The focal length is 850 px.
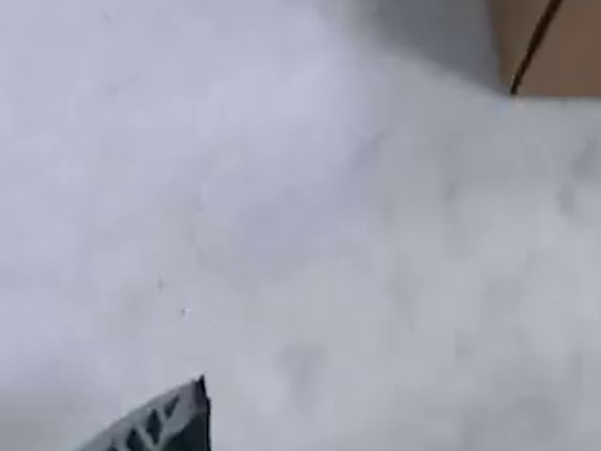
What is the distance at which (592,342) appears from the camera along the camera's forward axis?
0.175 metres

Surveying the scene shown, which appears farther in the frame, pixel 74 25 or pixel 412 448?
pixel 74 25

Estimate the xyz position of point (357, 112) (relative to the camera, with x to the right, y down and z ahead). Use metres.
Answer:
(0.013, -0.026, 0.198)

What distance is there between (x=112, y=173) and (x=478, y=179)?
0.081 meters

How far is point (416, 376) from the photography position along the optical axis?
0.169m

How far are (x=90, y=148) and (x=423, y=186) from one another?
0.074m

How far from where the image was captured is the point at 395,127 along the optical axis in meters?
0.197

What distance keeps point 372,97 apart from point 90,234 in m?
0.072

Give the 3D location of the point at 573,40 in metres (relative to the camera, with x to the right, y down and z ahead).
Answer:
(0.058, -0.039, 0.185)

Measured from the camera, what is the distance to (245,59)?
203mm

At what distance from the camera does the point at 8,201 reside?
17.9cm

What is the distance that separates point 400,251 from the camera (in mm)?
182

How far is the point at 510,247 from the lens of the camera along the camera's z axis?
18.5cm

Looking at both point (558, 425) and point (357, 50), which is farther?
point (357, 50)

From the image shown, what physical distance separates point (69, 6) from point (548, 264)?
12.6 centimetres

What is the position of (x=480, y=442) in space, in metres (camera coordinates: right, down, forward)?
(0.034, 0.041, 0.163)

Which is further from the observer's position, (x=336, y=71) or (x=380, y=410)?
(x=336, y=71)

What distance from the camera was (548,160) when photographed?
19.6 centimetres

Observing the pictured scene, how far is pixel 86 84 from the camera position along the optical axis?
0.195 m

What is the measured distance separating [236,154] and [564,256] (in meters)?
0.074
